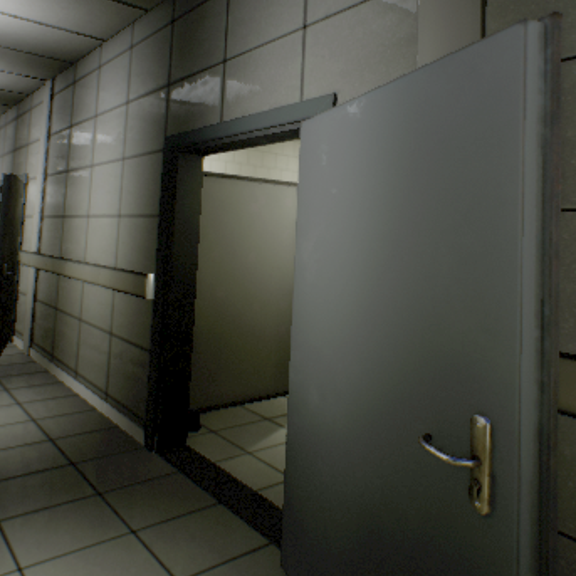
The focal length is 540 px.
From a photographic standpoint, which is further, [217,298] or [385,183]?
[217,298]

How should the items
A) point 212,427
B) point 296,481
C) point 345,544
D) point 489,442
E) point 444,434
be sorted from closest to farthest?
point 489,442, point 444,434, point 345,544, point 296,481, point 212,427

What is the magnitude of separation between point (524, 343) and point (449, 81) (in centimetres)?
75

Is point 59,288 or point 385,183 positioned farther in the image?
point 59,288

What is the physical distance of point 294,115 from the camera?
105 inches

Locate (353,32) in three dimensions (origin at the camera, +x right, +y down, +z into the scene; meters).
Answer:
(0.30, -1.19, 2.33)

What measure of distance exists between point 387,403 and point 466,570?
49 cm

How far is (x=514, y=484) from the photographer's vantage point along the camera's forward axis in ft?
4.19

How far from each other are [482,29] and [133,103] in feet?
11.2

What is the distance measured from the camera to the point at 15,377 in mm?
5845

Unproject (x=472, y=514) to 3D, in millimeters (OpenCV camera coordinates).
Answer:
(467, 550, 1419)

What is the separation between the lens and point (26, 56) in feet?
18.4

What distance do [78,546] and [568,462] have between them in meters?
2.30

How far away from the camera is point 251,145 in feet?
10.8

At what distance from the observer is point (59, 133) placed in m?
6.20

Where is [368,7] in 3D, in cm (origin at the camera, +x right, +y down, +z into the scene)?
(36, -128, 224)

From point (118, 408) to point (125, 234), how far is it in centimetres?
137

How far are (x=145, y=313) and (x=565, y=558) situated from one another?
10.5 ft

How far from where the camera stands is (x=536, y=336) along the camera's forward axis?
124cm

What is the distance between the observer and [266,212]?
4.43 metres

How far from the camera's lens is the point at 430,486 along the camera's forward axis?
1.58 metres

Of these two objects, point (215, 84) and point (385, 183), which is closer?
point (385, 183)

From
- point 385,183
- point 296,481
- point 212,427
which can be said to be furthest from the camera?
point 212,427
